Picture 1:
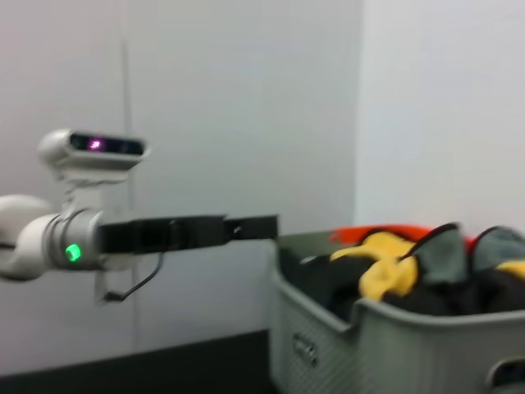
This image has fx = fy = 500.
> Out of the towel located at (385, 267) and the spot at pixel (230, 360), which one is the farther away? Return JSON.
{"estimate": "spot at pixel (230, 360)"}
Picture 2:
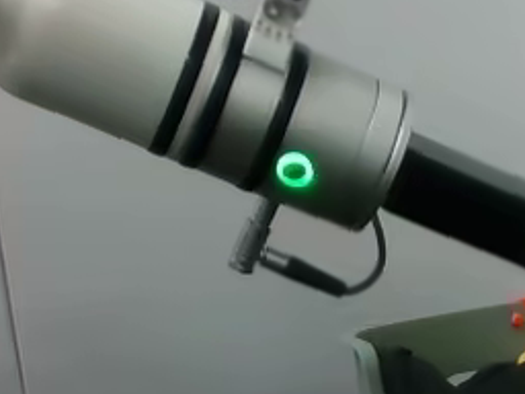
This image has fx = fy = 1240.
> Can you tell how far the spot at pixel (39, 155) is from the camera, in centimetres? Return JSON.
{"estimate_cm": 76.3}
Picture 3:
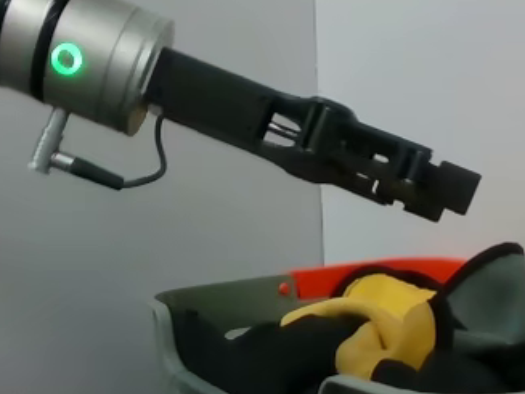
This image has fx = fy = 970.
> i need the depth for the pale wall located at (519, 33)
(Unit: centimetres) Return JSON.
{"estimate_cm": 68.6}
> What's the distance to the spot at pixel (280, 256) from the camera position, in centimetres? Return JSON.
{"estimate_cm": 87.2}
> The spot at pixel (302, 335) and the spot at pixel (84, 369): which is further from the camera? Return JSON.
{"estimate": "spot at pixel (84, 369)"}
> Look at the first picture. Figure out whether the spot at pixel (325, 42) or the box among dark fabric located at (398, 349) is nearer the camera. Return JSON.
{"estimate": "box among dark fabric located at (398, 349)"}
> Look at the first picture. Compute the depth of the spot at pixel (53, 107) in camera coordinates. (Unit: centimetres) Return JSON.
{"estimate_cm": 68.3}
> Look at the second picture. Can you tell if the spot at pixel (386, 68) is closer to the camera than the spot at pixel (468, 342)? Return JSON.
{"estimate": false}
